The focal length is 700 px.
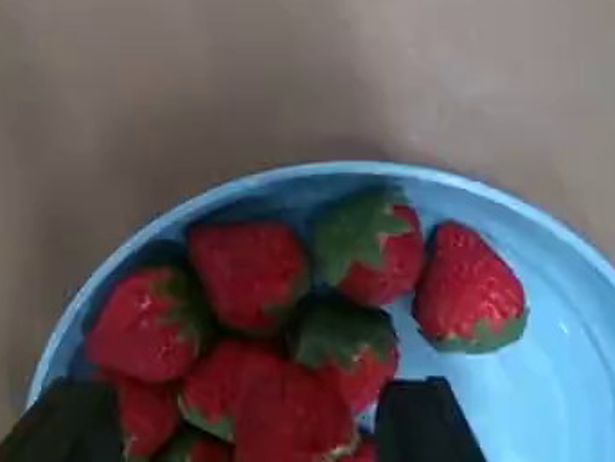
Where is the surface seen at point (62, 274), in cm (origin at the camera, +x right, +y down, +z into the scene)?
(-7.8, 1.4, 22.2)

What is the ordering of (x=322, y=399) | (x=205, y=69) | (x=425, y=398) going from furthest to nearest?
(x=205, y=69)
(x=322, y=399)
(x=425, y=398)

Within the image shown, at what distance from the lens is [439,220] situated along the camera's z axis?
0.664 feet

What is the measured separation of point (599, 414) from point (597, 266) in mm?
58

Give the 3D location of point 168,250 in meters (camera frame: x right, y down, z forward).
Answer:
(-0.040, 0.005, 0.202)

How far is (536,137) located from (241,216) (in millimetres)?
91

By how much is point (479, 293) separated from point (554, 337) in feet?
0.135

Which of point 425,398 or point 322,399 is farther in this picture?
point 322,399

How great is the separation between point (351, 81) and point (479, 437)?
0.118m

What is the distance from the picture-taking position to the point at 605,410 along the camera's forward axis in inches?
8.55

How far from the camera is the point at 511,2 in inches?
7.79

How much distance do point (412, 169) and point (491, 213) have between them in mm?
27

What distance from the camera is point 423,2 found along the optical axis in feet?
0.652

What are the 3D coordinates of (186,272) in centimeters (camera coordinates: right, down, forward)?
(-3.5, 1.2, 20.1)

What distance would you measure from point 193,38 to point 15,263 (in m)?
0.092

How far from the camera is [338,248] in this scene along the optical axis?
0.185 meters

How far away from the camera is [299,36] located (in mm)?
202

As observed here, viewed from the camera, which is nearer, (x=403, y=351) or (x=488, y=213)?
(x=488, y=213)

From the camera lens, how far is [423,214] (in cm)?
20.2

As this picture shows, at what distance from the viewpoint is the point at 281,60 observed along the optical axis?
204mm

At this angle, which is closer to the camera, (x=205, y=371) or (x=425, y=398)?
(x=425, y=398)

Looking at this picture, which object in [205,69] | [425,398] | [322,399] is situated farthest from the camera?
[205,69]

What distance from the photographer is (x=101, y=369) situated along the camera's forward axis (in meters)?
0.205
